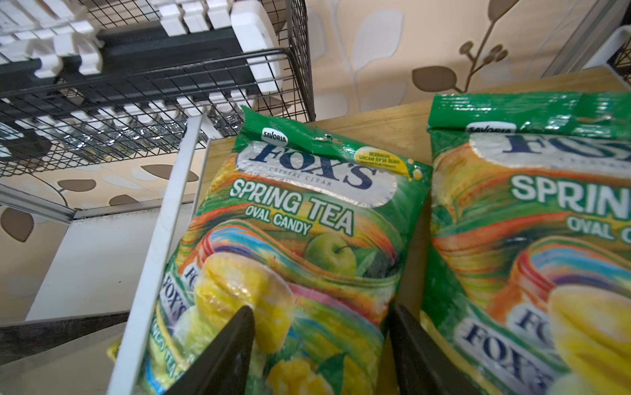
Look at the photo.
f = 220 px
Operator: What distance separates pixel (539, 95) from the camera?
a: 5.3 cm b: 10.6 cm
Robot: b
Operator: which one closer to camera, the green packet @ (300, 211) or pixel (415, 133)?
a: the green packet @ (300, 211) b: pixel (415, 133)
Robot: a
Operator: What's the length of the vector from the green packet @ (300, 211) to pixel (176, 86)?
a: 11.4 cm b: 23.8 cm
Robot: a
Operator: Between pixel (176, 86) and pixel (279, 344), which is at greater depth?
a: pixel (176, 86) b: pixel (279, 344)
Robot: a
